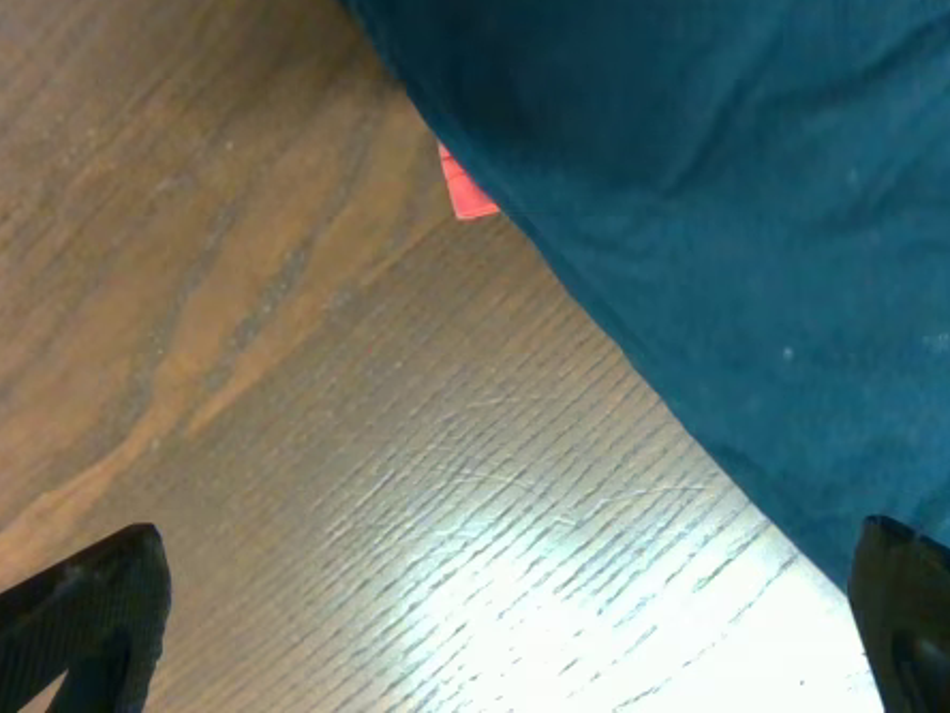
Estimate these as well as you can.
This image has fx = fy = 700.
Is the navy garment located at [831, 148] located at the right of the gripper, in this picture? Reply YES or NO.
YES

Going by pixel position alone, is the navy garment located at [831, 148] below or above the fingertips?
The navy garment located at [831, 148] appears above the fingertips in the picture.

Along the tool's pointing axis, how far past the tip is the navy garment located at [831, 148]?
Something like 13.4 cm.

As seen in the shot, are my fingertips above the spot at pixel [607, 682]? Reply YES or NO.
YES.

